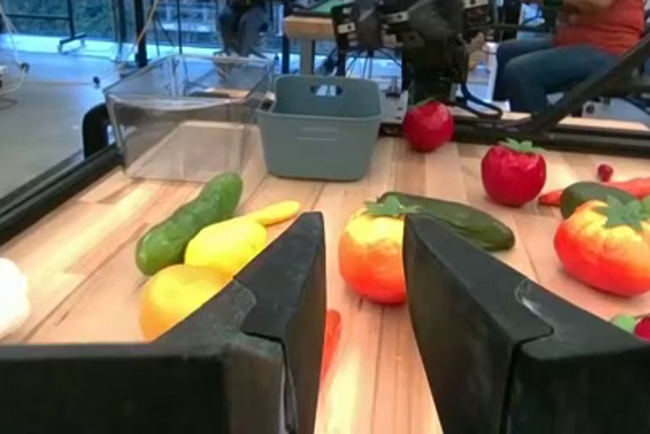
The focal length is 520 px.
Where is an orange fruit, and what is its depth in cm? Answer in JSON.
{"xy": [184, 286], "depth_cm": 31.5}
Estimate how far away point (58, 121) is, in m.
3.378
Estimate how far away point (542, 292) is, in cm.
7.0
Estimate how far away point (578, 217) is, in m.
0.416
